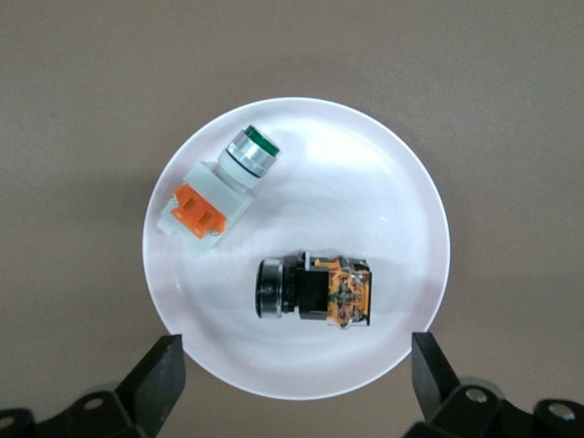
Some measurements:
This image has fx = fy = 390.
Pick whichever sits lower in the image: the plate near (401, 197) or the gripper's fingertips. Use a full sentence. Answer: In the image, the gripper's fingertips appear lower than the plate near (401, 197).
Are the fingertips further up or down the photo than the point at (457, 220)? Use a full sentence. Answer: In the photo, the fingertips appear further down.
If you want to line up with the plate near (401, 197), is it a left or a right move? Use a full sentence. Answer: With respect to the fingers, the plate near (401, 197) is located on the right.
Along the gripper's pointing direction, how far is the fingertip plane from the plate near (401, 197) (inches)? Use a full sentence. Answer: Looking down the gripper's axis, the fingertips are behind the plate near (401, 197) by 3.3 in.
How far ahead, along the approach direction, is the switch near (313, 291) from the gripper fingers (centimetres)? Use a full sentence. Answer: The gripper's remaining advance to be level with the switch near (313, 291) is 6.1 cm.
